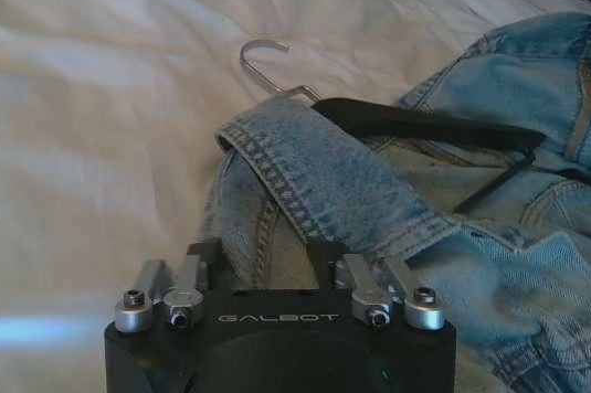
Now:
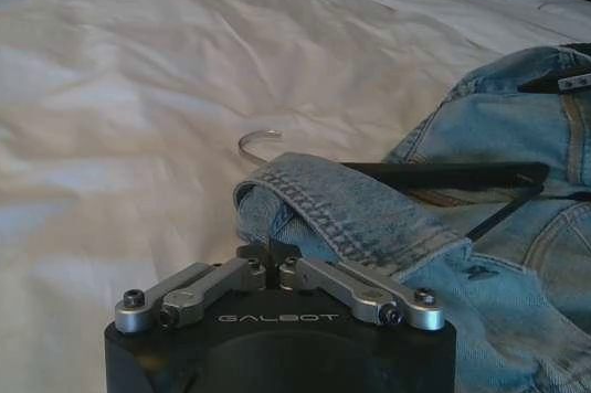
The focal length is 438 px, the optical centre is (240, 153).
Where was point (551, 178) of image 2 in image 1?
[546, 150]
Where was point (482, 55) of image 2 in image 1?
[484, 25]
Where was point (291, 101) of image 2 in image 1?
[298, 30]
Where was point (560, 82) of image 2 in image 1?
[583, 54]
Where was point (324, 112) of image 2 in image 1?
[331, 48]
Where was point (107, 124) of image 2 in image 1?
[104, 11]
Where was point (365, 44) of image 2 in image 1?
out of view
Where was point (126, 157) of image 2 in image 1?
[124, 50]
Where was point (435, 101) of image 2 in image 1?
[438, 60]
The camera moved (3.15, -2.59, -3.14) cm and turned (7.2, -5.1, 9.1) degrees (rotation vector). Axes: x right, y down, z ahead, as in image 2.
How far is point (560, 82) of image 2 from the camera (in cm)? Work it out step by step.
Same point in image 1: (583, 54)
Lens distortion: small
Corrected for the turn = (583, 54) rotated by (-7.2, 5.1, -9.1) degrees = (622, 47)
Shift in x = 622 - 560 = 62 px
Pixels from centre = 622 - 240 = 382 px
Depth = (focal length * move right - pixels from centre * move ahead) / shift = (438 * 3.15 - 382 * (-3.14)) / 62 = (1379.7 - (-1199.48)) / 62 = 2579.18 / 62 = 41.6 cm
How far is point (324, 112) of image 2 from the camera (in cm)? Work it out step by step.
Same point in image 1: (331, 48)
Lens distortion: small
Corrected for the turn = (331, 48) rotated by (-7.2, 5.1, -9.1) degrees = (356, 87)
Shift in x = 356 - 324 = 32 px
Pixels from centre = 356 - 240 = 116 px
Depth = (focal length * move right - pixels from centre * move ahead) / shift = (438 * 3.15 - 116 * (-3.14)) / 32 = (1379.7 - (-364.24)) / 32 = 1743.94 / 32 = 54.5 cm
